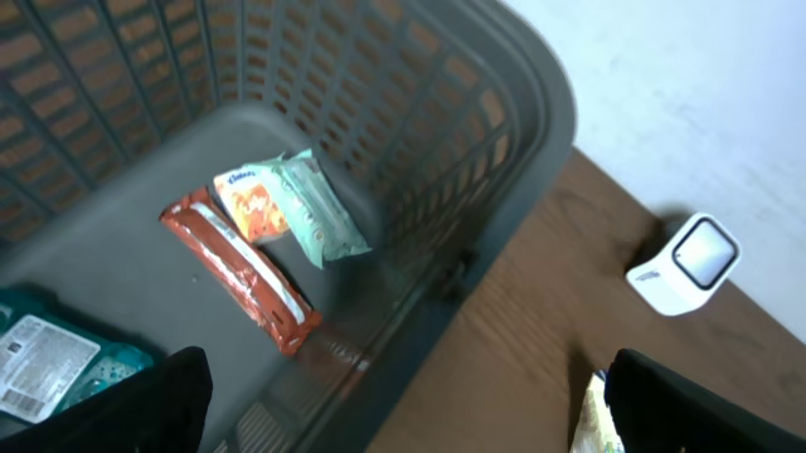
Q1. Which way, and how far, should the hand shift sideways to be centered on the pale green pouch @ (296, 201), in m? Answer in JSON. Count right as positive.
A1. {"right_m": -0.105}

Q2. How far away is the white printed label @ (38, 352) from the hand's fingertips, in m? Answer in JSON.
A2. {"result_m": 0.322}

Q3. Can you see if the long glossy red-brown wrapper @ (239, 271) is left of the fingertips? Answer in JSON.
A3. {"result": true}

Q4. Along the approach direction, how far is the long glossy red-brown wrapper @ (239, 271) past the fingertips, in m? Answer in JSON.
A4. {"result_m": 0.243}

